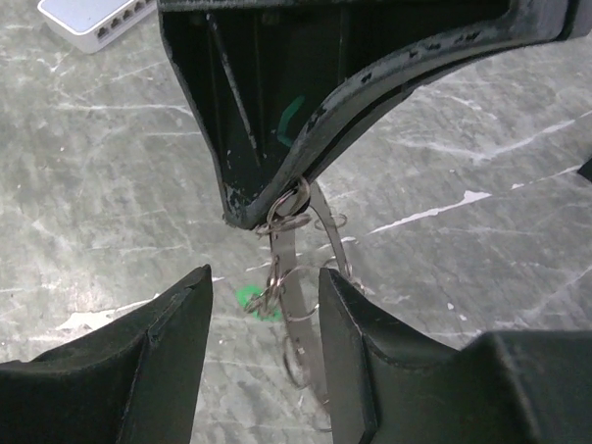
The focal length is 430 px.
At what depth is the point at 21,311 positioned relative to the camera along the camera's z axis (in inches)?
11.29

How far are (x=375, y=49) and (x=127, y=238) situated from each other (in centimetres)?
26.7

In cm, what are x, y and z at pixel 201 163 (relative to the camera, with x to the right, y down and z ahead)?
(-7.7, -4.7, 34.2)

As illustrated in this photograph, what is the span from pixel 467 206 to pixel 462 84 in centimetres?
12.3

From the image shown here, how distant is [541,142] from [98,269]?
1.195 ft

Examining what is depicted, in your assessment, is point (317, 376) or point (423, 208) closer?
point (317, 376)

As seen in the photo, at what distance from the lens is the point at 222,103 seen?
138 millimetres

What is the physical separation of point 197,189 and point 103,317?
115 millimetres

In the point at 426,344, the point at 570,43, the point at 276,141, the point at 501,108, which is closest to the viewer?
the point at 426,344

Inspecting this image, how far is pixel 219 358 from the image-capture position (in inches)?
10.88

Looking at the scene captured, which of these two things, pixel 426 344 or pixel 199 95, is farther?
pixel 199 95

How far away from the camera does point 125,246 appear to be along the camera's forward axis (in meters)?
0.309

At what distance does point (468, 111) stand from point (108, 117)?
12.21 inches

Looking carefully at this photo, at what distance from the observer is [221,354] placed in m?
0.278

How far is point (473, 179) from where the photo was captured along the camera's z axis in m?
0.341

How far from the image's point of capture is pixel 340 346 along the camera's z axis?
0.094m

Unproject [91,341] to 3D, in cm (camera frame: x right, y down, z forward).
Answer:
(-4.1, 2.4, 8.3)

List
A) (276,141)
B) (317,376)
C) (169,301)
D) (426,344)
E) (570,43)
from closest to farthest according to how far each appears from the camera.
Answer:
(426,344), (169,301), (276,141), (317,376), (570,43)

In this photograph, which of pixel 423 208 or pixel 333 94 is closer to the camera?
pixel 333 94

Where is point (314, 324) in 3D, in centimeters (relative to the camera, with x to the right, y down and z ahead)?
(1.2, 6.9, 28.6)

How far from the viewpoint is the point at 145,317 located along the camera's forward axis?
9.6 cm

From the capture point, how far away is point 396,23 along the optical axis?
0.087 meters

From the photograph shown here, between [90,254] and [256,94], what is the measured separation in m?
0.235
